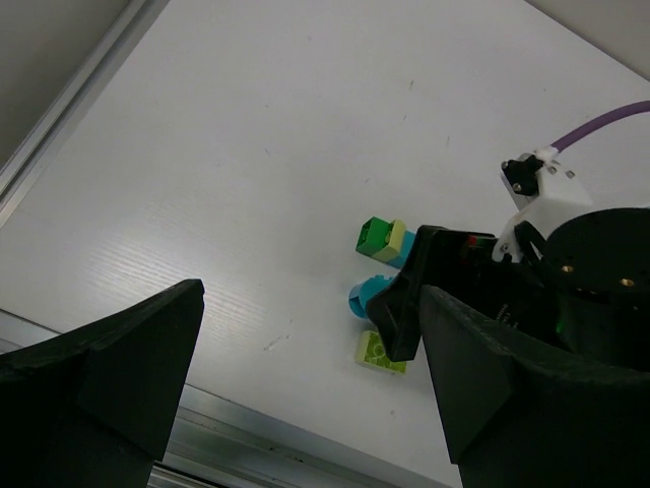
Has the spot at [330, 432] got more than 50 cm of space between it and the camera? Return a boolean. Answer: false
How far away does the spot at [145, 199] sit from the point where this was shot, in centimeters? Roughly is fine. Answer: 39 cm
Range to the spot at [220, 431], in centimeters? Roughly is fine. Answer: 36 cm
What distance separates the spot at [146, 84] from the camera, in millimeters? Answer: 413 mm
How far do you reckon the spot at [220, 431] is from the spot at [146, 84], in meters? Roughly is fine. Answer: 0.35 m
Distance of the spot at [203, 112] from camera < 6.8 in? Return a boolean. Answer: false
